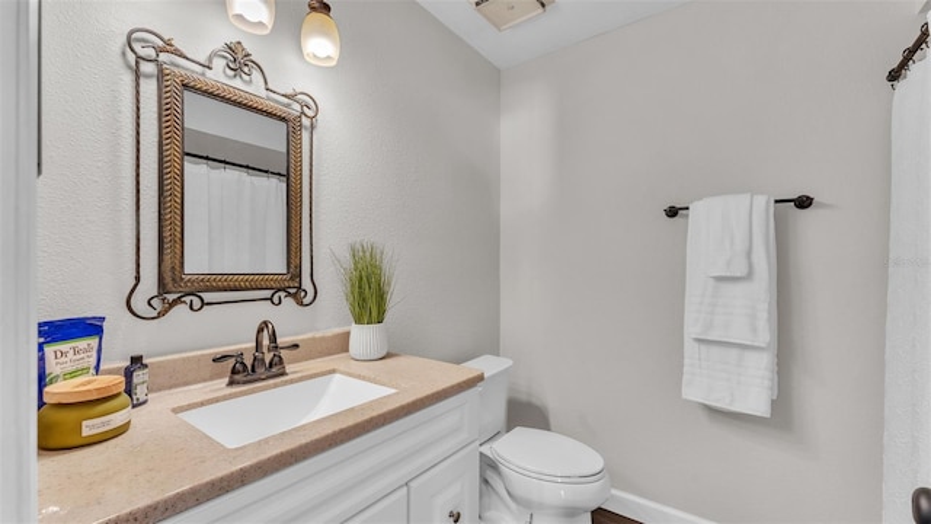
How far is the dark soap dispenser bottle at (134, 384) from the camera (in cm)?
88.1
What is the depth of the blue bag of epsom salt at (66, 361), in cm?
79.8
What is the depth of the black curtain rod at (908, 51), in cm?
119.3
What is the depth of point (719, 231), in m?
1.54
